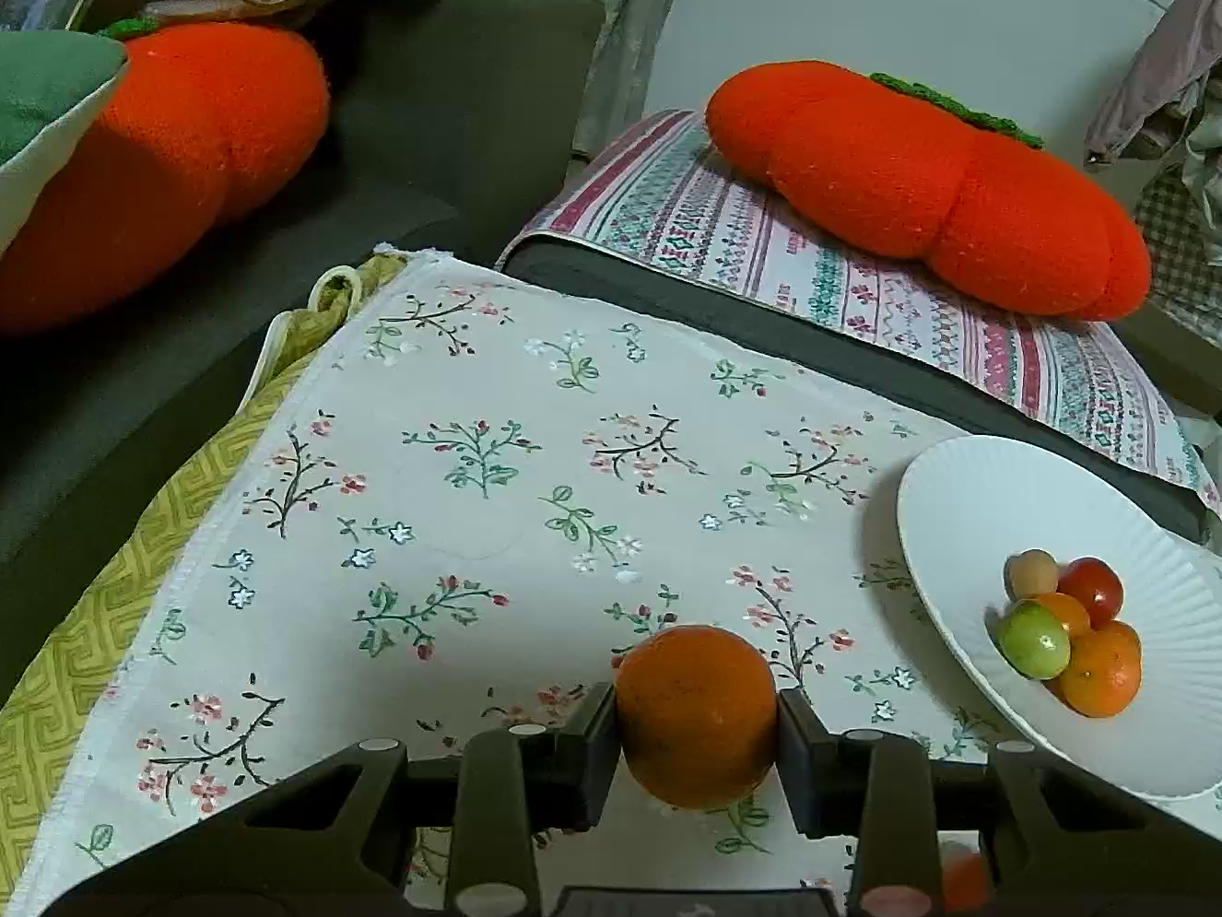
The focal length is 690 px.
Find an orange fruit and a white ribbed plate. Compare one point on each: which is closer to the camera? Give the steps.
Orange fruit: at (697, 693), depth ≈ 13.5 cm
White ribbed plate: at (979, 501), depth ≈ 32.2 cm
Comparison: 13.5 < 32.2
Closer to the camera: orange fruit
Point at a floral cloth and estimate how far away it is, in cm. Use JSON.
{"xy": [502, 481], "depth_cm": 27.2}
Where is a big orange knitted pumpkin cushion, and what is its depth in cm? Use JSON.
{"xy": [887, 169], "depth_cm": 36.0}
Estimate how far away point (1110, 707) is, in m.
0.247
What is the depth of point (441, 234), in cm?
38.8
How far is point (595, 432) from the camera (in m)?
0.308
